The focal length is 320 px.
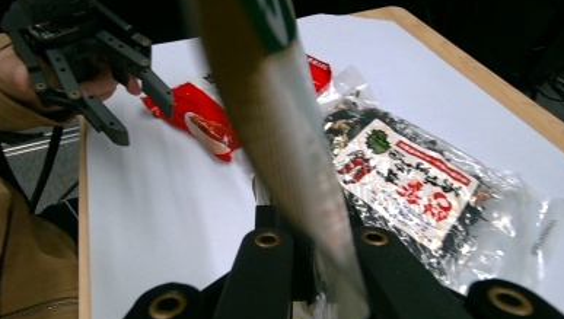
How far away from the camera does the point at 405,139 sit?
0.34 metres

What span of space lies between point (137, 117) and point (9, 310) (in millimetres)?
230

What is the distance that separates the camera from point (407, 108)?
40.9 centimetres

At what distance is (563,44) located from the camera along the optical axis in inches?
52.14

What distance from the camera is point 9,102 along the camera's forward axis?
10.80 inches

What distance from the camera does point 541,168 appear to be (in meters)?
0.35

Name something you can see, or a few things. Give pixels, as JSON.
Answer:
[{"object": "packet", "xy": [286, 136]}]

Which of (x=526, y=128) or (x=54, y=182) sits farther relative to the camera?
(x=54, y=182)

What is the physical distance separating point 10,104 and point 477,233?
428mm

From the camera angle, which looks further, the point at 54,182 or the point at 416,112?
the point at 54,182

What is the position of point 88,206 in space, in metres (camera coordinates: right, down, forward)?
(-0.199, 0.048, 0.317)

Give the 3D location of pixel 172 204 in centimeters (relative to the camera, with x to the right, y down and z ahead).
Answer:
(-10.8, 4.5, 31.0)

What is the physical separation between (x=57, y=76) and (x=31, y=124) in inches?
4.11

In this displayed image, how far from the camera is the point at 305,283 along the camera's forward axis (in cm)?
7.8

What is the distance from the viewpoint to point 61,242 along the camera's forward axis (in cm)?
34.1

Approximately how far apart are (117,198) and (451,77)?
45.5 cm

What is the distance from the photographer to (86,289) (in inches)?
10.45

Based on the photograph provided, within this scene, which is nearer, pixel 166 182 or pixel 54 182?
pixel 166 182
